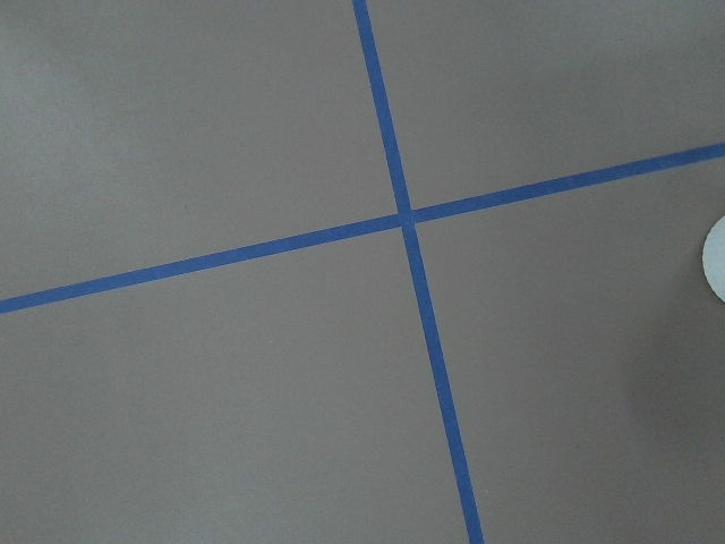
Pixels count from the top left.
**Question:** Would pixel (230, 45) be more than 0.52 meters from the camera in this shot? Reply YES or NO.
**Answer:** NO.

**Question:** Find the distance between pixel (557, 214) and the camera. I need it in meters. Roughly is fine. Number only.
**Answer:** 0.38

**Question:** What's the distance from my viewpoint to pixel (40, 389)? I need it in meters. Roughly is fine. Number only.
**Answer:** 0.40

